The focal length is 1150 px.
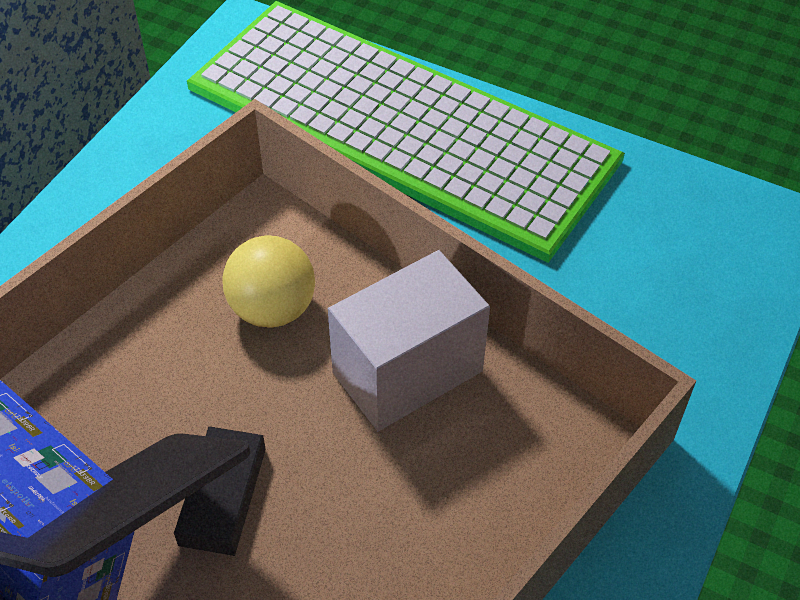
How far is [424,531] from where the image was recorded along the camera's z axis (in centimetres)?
75.2

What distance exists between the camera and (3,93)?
1063 millimetres

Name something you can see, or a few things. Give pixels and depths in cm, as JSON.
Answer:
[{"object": "box", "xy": [408, 339], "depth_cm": 74.8}, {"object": "keyboard", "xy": [416, 127], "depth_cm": 95.8}]

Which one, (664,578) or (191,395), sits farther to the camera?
(191,395)

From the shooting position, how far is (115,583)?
0.700 m

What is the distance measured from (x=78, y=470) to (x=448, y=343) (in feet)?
0.819

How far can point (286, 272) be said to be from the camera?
806mm

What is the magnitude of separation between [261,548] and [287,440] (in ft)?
0.267

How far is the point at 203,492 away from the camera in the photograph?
2.443 ft

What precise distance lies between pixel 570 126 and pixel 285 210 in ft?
0.845

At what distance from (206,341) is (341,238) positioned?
0.453 feet

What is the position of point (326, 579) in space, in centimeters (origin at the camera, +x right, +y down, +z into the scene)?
(-4.7, 17.8, 73.2)

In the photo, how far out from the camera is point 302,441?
79.2 cm

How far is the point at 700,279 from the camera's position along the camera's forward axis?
88.4 cm

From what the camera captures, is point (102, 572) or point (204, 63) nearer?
point (102, 572)

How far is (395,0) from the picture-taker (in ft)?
7.710

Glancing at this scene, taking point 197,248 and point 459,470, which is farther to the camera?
point 197,248

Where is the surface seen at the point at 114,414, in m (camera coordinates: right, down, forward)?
(-0.200, 0.080, 0.805)
